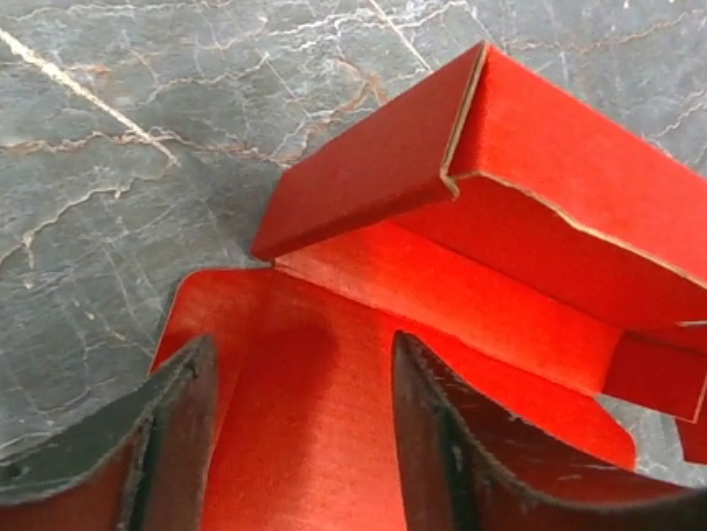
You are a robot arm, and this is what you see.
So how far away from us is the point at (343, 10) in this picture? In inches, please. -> 7.2
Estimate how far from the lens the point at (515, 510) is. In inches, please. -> 2.5
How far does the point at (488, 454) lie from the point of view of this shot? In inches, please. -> 3.2
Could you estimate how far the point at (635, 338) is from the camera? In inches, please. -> 8.2
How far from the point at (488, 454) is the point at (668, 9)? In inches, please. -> 9.1
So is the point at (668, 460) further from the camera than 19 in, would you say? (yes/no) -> No.
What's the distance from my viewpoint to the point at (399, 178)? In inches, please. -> 4.4
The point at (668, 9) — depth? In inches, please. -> 9.9
